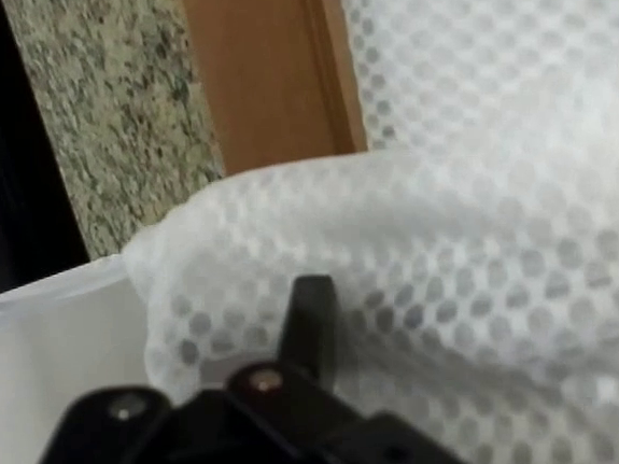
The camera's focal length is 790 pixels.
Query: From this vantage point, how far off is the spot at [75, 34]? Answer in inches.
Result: About 16 inches.
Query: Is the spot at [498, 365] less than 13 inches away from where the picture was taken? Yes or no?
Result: Yes.
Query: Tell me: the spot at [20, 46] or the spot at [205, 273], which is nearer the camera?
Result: The spot at [205, 273].
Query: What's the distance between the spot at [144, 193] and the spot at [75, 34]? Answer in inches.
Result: About 3 inches.
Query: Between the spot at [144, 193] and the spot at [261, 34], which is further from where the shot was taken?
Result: The spot at [144, 193].
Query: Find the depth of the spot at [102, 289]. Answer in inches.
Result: About 13 inches.
